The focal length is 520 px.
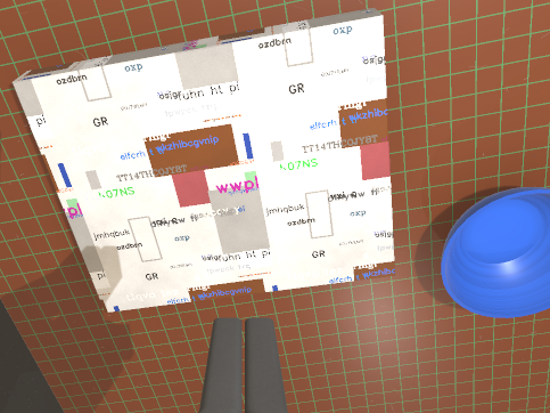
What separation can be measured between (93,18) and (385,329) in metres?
0.358

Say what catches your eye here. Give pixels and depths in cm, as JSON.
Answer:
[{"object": "box", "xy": [223, 161], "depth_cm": 36.0}, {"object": "bowl", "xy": [522, 251], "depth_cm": 43.9}]

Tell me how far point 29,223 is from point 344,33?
288 mm

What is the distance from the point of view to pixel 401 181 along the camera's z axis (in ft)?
1.334

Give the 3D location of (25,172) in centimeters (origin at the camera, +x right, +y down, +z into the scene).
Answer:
(-19.4, -2.6, 39.0)

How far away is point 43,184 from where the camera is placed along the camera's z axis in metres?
0.395

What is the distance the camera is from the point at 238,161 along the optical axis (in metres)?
0.361

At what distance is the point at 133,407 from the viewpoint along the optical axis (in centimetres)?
53.1

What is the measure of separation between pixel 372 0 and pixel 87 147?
21.6 centimetres

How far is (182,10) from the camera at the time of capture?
1.096ft

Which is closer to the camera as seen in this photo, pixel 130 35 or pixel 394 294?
pixel 130 35

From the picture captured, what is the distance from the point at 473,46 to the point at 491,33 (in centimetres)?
1.3

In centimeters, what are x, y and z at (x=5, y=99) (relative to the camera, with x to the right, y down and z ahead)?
(-19.5, -7.7, 35.9)

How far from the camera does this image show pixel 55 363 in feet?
1.625

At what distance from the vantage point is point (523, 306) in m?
0.431

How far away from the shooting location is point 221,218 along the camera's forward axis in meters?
0.384
